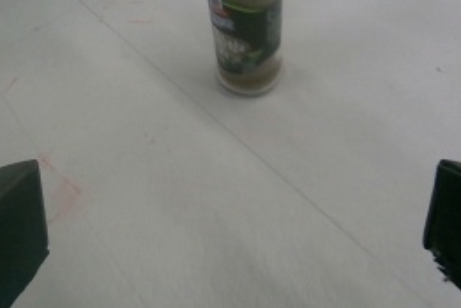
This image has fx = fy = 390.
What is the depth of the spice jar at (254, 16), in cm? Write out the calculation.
Actual span ≈ 3.6 cm
Edge pixels: (211, 16), (281, 16)
Span in the image = 281 - 211 = 70 px
Distance from the camera = focal length · actual span / span in the image = 390 · 3.6 / 70 = 20.1 cm
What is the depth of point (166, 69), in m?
0.255
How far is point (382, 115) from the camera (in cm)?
21.2
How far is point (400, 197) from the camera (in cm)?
18.5
